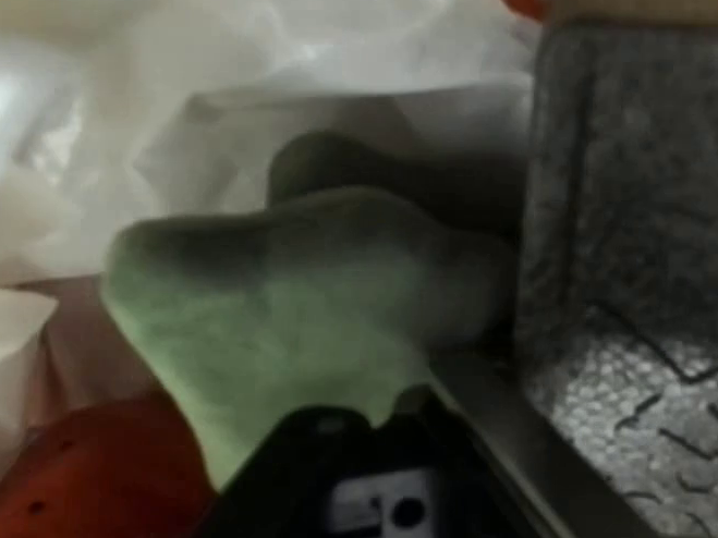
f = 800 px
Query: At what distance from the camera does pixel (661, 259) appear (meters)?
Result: 0.103
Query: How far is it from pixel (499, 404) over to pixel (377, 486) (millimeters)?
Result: 20
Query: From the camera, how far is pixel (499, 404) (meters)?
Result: 0.111
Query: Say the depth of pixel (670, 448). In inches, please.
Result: 4.8
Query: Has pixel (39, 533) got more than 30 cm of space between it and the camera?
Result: no
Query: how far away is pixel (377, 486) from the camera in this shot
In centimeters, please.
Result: 11.1
